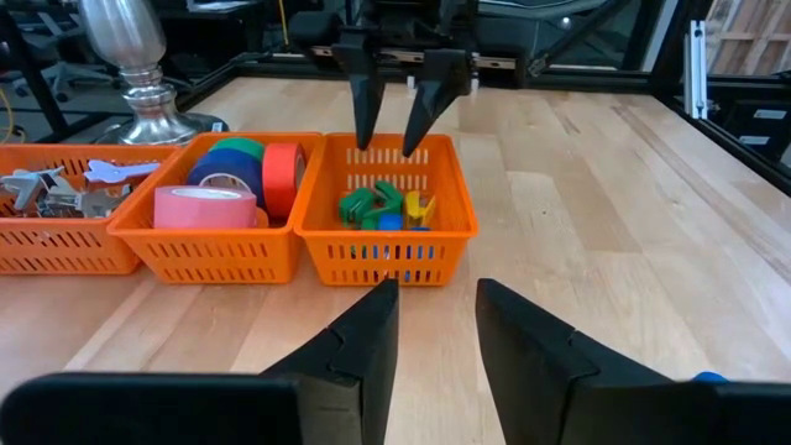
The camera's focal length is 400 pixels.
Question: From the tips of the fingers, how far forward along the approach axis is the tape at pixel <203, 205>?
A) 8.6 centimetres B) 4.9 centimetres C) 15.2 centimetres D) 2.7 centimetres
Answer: C

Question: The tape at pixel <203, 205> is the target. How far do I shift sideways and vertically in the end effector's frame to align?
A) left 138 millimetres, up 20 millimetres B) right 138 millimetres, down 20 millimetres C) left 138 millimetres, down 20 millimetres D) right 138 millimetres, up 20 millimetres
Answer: C

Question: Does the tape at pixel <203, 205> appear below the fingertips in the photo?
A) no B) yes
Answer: A

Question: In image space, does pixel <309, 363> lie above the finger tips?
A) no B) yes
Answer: A

